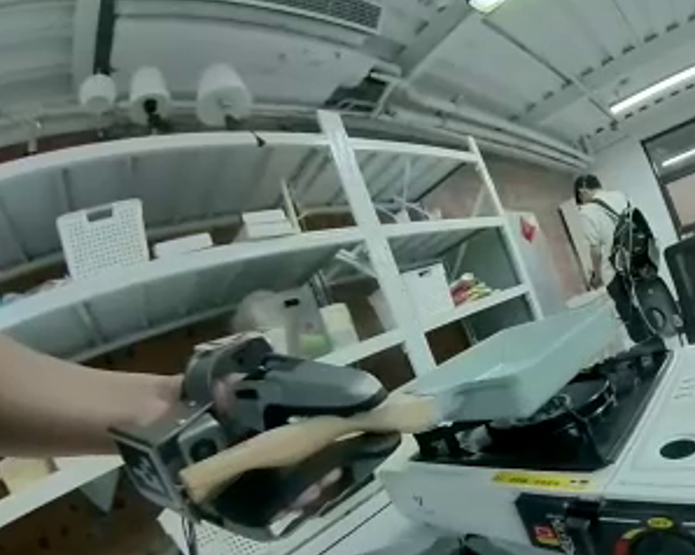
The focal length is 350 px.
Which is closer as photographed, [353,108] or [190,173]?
[190,173]

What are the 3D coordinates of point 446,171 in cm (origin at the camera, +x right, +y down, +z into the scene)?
(58.8, -68.5, 218.3)

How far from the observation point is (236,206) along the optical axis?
1.787 meters

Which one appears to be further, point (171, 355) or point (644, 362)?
point (171, 355)

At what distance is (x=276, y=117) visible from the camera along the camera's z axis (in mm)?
2206

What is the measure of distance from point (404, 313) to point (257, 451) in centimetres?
120.8

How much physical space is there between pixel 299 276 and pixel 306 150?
1.782ft

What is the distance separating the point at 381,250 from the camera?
1.435m

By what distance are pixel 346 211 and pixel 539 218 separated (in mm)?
2821

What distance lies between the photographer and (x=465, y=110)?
283.7 cm

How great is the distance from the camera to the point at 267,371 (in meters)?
0.249

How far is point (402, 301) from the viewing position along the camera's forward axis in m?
1.387

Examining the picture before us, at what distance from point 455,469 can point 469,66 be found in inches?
134.70

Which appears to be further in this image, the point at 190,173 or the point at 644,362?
the point at 190,173

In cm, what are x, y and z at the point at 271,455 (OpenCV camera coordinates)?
(-4.8, 9.9, 19.3)

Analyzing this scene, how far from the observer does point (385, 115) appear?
2.580 meters

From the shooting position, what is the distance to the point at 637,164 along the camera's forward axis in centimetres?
431.7

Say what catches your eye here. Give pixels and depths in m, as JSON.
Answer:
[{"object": "knob", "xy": [672, 553], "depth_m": 0.085}]
